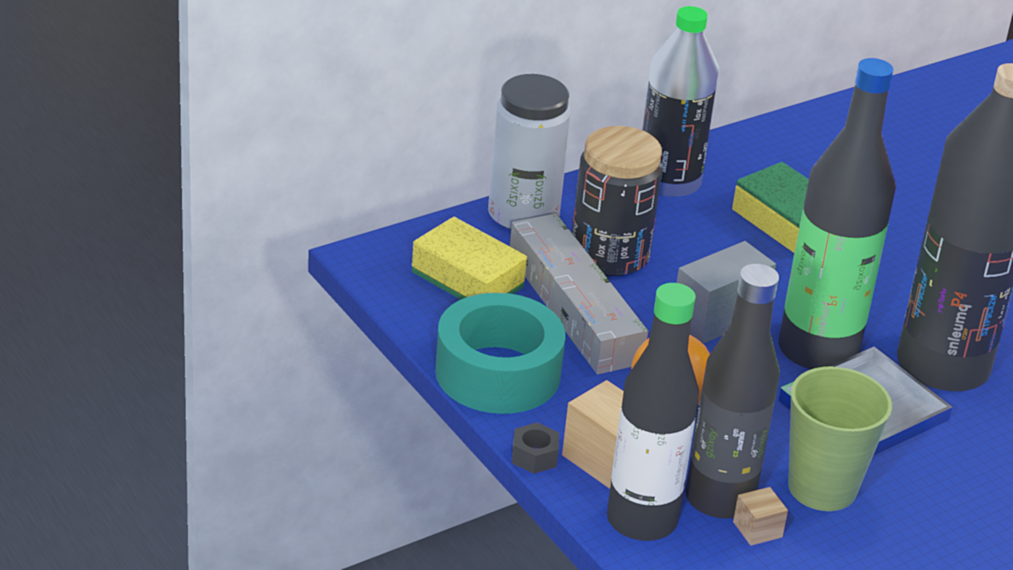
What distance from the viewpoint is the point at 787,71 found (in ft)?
8.853

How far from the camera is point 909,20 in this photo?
277.7cm

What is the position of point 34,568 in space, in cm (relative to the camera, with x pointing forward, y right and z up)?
(270.6, -58.9, -35.4)

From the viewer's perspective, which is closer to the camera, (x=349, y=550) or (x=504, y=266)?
(x=504, y=266)

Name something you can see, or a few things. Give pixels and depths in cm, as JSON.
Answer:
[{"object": "sponge", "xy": [467, 261], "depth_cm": 201.7}, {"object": "bottle", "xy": [841, 232], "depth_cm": 189.2}]

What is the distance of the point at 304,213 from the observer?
237.9 centimetres

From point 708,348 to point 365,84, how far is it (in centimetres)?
54.3

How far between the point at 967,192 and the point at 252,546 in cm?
111.7

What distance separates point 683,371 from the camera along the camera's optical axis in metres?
1.697

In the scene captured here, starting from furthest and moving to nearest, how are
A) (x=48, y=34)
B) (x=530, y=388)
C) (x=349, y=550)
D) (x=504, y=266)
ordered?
1. (x=48, y=34)
2. (x=349, y=550)
3. (x=504, y=266)
4. (x=530, y=388)

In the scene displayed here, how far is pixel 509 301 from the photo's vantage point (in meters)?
1.954

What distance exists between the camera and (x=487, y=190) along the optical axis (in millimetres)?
2517

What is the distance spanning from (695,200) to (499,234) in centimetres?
21.5

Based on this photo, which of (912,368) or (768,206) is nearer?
(912,368)

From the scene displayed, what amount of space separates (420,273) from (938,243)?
484mm

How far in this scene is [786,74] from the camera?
2.700 metres

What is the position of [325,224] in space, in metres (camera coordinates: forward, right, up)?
(2.405, -0.200, 0.067)

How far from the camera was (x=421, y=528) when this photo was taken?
2.790 meters
